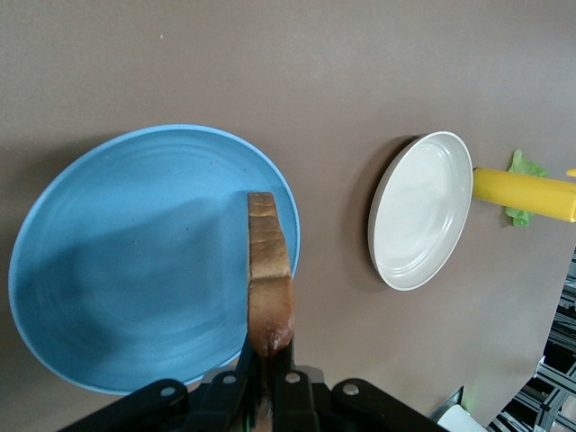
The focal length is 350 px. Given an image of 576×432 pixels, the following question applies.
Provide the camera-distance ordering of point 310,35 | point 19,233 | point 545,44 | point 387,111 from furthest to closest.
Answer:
1. point 545,44
2. point 387,111
3. point 310,35
4. point 19,233

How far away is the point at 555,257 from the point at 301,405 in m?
1.08

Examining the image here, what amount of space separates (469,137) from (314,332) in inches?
13.34

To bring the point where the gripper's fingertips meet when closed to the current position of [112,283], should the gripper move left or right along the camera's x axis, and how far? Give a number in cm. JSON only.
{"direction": "left", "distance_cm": 11.4}

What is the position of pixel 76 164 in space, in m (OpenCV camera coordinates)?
(-0.117, -0.030, 0.188)

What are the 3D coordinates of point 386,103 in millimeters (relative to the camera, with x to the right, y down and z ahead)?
(100, -122, 362)

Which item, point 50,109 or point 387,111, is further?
point 387,111

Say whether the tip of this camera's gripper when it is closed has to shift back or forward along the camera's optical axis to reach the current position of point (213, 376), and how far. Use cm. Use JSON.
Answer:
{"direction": "back", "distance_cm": 4.0}

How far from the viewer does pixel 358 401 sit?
103mm

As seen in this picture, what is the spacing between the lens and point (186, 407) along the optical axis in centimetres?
11.1

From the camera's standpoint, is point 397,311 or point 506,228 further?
point 506,228

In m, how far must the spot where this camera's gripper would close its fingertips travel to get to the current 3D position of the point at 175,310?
0.14

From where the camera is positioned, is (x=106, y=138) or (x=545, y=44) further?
(x=545, y=44)

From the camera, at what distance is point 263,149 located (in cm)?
28.9

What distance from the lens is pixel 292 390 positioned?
110 mm

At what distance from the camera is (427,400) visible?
0.65m

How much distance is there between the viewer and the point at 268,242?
168 mm

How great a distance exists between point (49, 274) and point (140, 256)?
0.182 feet

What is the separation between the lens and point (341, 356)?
43.9cm

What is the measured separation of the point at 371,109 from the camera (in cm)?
35.2

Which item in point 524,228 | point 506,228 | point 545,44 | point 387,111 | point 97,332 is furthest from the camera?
point 524,228

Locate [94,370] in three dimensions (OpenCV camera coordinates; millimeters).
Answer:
(-135, 103, 236)

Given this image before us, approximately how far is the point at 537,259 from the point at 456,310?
0.37 metres

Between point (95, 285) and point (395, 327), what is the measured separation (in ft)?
1.32

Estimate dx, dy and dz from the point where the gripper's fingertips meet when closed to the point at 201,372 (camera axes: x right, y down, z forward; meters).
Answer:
(-0.063, 0.062, 0.120)

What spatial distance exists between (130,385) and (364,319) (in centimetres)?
28.8

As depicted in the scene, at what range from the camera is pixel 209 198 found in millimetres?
269
